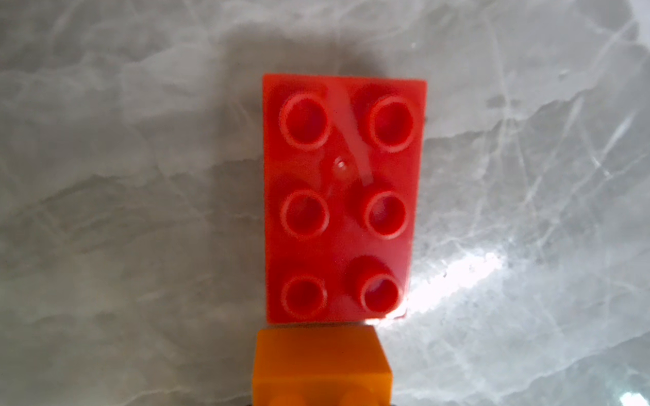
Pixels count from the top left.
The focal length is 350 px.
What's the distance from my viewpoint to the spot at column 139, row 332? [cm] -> approx. 9.0 cm
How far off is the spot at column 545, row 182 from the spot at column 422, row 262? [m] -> approx. 0.040 m
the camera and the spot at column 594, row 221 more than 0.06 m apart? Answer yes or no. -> yes
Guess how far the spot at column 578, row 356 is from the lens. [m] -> approx. 0.112 m
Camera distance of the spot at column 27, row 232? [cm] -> approx. 8.2 cm
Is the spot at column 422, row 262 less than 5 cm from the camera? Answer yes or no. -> no
